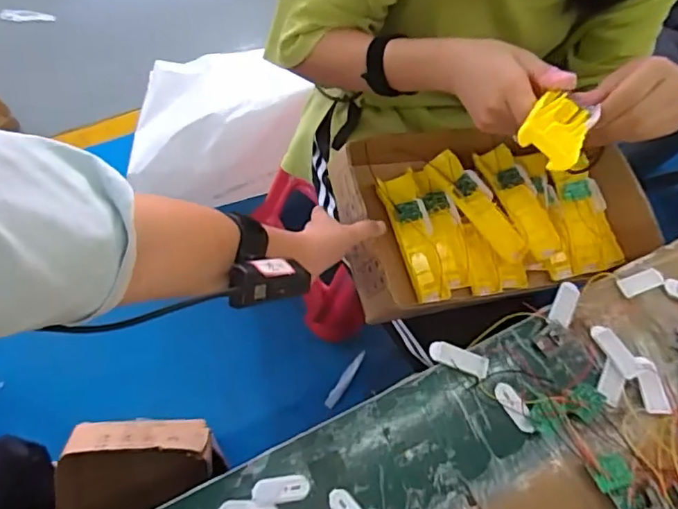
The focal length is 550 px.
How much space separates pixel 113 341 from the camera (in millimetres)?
1225

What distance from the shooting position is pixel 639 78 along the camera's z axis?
459 mm

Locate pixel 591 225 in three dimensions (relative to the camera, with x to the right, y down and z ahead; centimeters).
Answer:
(33.7, -4.3, 78.1)

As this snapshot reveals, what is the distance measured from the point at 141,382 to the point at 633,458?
38.84 inches

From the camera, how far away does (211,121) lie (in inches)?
45.23

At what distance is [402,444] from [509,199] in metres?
0.361

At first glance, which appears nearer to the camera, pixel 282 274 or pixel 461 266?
pixel 282 274

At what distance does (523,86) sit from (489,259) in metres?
0.303

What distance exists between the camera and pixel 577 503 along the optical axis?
1.793 ft

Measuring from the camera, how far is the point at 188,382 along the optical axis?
1.245m

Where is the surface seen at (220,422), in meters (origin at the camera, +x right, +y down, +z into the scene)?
(-0.270, 0.371, 1.225)

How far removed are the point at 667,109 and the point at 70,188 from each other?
0.458 meters

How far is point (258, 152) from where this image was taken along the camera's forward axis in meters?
1.209

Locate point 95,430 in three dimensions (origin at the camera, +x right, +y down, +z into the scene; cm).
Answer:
(-36.6, 26.1, 80.0)

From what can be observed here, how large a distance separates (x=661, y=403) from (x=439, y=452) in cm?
22.9

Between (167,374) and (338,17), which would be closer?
(338,17)

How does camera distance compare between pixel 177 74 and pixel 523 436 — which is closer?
pixel 523 436

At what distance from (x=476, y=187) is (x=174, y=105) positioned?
2.948 ft

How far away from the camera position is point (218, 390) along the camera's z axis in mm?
1251

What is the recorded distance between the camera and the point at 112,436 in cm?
77.7

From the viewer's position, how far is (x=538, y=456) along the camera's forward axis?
0.553 metres

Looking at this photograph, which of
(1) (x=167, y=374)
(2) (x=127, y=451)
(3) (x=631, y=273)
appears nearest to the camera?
(3) (x=631, y=273)

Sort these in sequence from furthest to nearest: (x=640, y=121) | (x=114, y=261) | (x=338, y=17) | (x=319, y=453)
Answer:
(x=338, y=17)
(x=319, y=453)
(x=640, y=121)
(x=114, y=261)
